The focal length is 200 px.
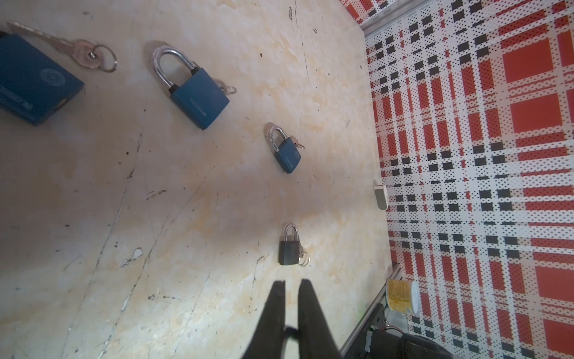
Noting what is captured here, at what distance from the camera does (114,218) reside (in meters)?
0.151

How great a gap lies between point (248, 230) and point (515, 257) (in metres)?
0.665

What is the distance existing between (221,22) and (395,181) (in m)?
0.625

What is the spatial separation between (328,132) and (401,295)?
1.440 ft

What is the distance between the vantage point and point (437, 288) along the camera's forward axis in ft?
1.982

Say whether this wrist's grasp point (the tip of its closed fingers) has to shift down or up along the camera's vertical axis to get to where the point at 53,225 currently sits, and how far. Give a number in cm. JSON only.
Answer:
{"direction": "up", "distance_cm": 2.2}

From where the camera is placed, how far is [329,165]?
394 mm

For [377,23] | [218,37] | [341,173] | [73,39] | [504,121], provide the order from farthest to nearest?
[377,23] → [504,121] → [341,173] → [218,37] → [73,39]

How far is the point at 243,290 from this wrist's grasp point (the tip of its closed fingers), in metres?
0.157

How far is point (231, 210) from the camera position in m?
0.225

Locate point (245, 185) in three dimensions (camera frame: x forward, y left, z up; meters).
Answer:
(0.242, 0.055, -0.009)

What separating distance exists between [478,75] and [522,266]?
0.456 meters

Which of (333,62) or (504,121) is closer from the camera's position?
(333,62)

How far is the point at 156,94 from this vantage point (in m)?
0.180

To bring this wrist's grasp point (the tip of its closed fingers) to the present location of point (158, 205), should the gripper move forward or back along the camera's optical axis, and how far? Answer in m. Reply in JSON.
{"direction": "forward", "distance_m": 0.079}

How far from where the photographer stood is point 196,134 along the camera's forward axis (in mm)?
204

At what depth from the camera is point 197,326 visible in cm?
18.6

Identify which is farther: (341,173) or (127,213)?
(341,173)

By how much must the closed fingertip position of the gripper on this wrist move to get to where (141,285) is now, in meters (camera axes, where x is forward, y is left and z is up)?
(0.064, 0.117, -0.029)

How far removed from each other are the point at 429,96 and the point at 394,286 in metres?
0.512

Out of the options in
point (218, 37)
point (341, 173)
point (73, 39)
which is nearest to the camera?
point (73, 39)

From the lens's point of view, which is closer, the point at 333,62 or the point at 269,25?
the point at 269,25

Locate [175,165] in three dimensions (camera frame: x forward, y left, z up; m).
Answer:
(0.186, 0.107, 0.011)

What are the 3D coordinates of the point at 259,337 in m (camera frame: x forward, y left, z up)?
(0.061, 0.010, -0.045)

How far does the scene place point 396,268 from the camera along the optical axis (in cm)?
63.8

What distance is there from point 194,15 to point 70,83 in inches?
5.48

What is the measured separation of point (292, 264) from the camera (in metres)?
0.275
